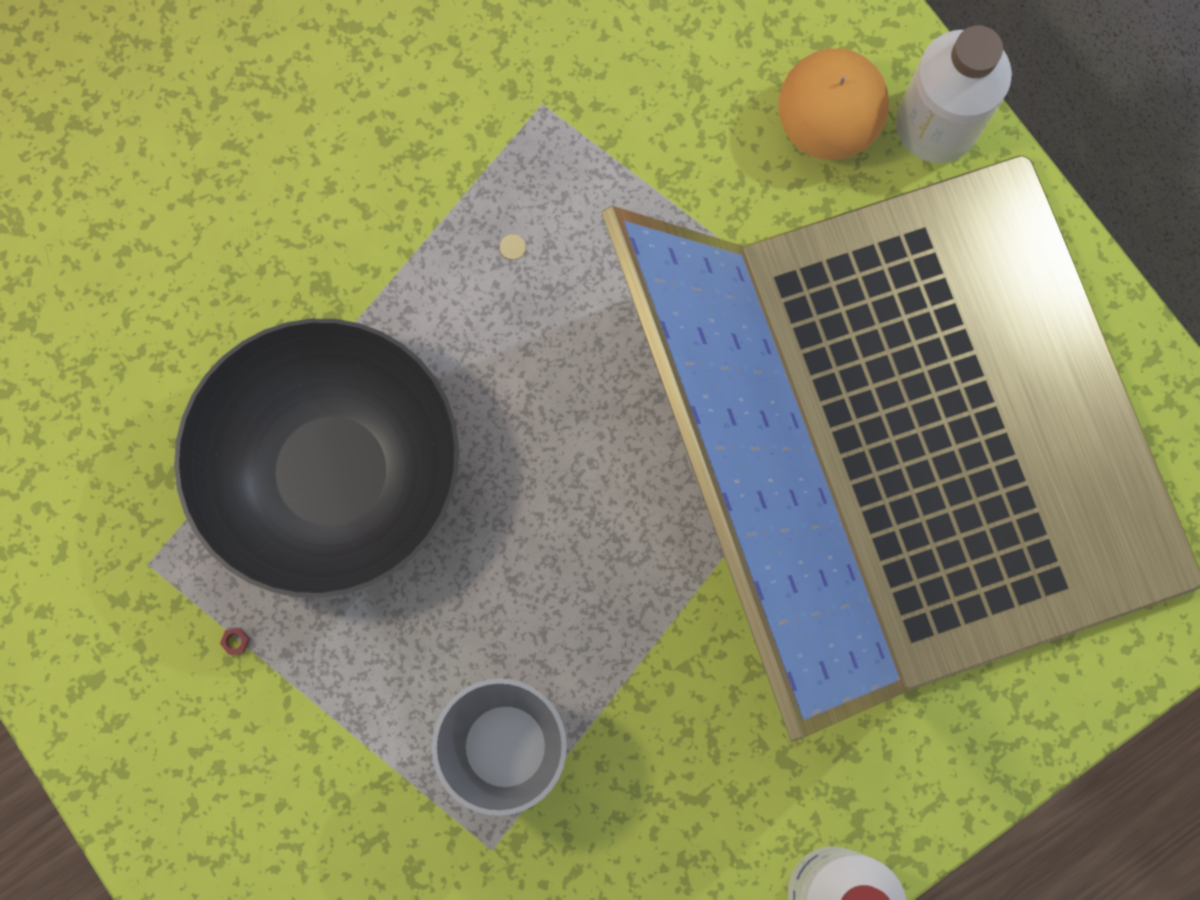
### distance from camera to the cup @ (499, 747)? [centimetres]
~103.5 cm

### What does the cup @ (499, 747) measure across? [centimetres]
~8.1 cm

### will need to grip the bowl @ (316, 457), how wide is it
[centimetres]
~18.1 cm

